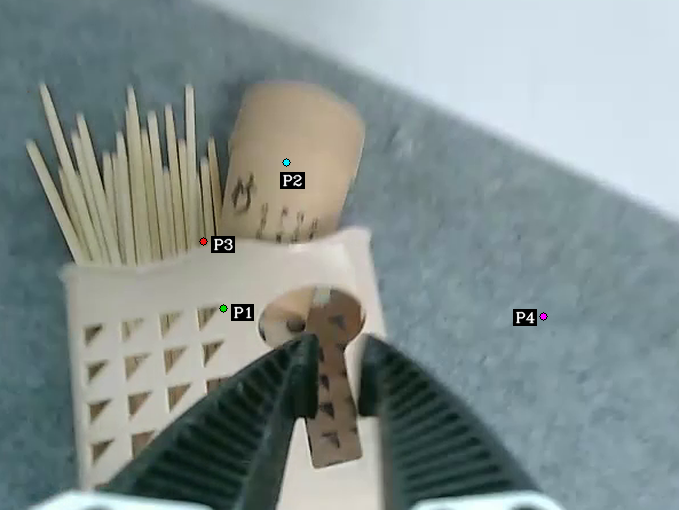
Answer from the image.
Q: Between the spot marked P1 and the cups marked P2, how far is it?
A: 8.6 cm
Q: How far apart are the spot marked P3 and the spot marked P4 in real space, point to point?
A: 22.4 cm
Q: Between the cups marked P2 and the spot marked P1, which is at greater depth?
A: The cups marked P2
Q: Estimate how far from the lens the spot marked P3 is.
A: 31.7 cm
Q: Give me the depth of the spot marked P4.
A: 33.9 cm
